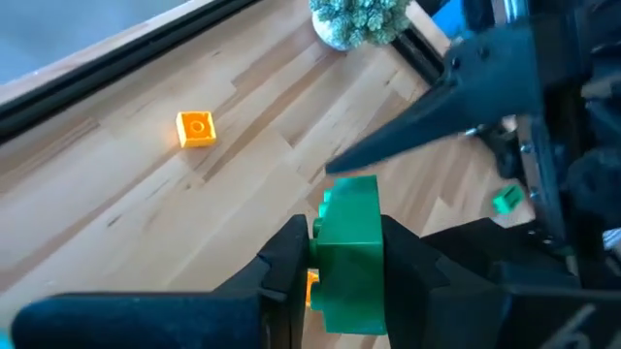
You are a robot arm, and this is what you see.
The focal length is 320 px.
A straight line from the green block at (509,197) to the studded orange-yellow block at (195,121) would be 564 mm long.
The real-world width of the studded orange-yellow block at (195,121) is close to 37 mm.
Between the studded orange-yellow block at (195,121) and the green block at (509,197), the one that comes first in depth is the studded orange-yellow block.
